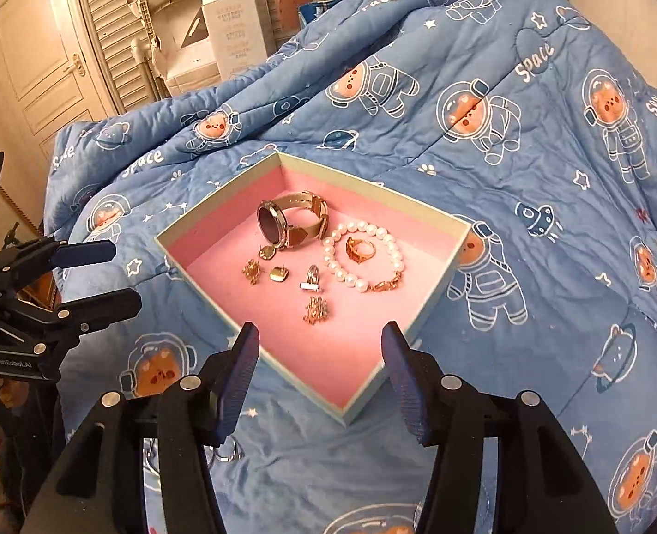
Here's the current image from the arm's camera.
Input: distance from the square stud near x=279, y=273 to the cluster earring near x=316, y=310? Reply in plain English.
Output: About 4.7 cm.
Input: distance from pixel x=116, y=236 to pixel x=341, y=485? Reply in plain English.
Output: About 33.0 cm.
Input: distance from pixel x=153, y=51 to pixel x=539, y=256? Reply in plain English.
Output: About 139.5 cm.
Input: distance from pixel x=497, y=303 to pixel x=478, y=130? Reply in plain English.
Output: About 19.4 cm.
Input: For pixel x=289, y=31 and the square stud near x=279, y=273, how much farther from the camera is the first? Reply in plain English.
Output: About 35.2 cm.
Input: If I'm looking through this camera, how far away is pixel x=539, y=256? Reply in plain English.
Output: It's 20.8 cm away.
